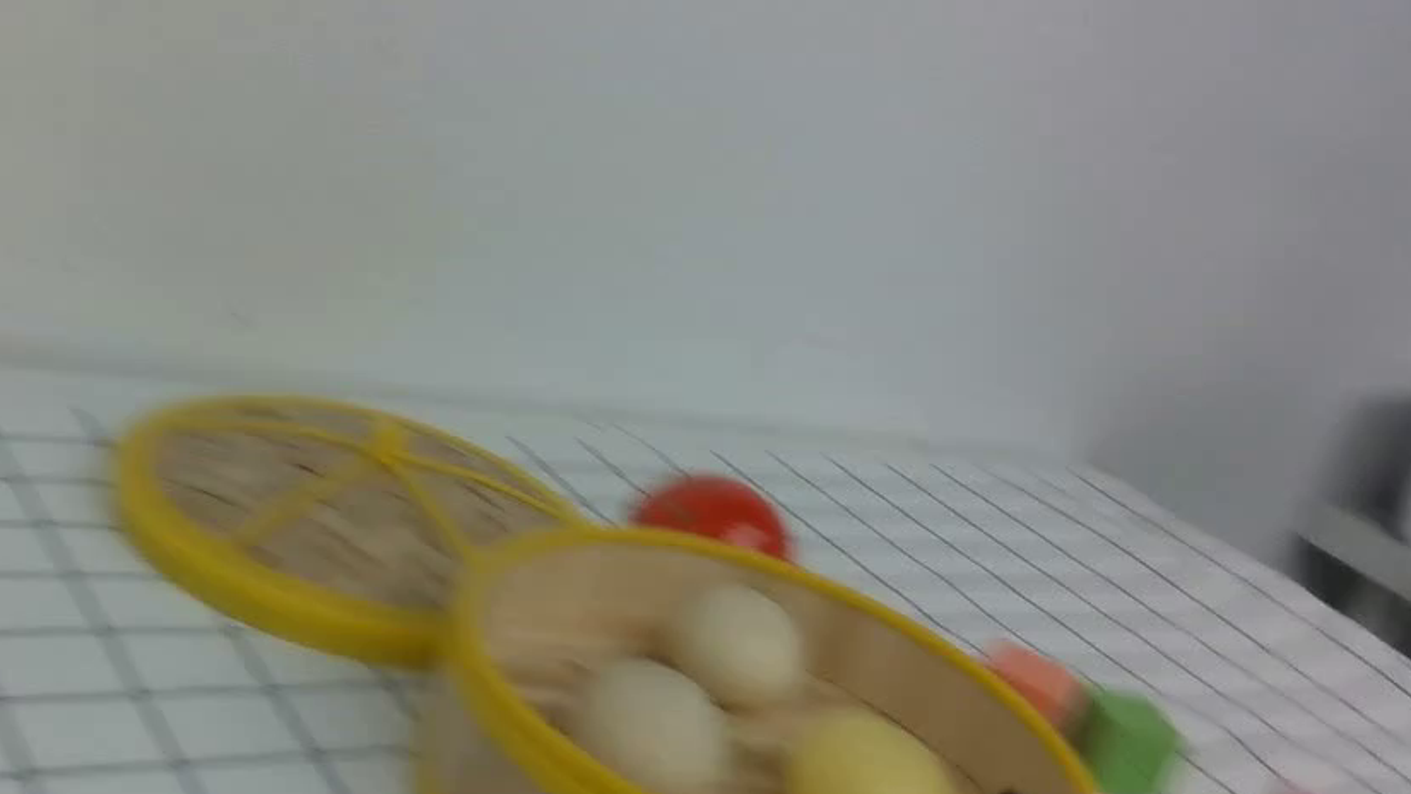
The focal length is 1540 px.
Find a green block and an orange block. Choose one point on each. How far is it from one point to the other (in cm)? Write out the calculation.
Green block: pixel (1133, 740), depth ~ 63.4 cm
Orange block: pixel (1064, 688), depth ~ 67.0 cm
Difference in the image plane ~ 2.3 cm
Depth difference = 67.0 - 63.4 = 3.6 cm
Total distance = sqrt(difference in the image plane**2 + depth difference**2) = sqrt(2.3**2 + 3.6**2) = 4.3 cm
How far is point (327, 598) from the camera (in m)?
0.58
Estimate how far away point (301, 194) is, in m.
0.76
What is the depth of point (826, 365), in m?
0.99
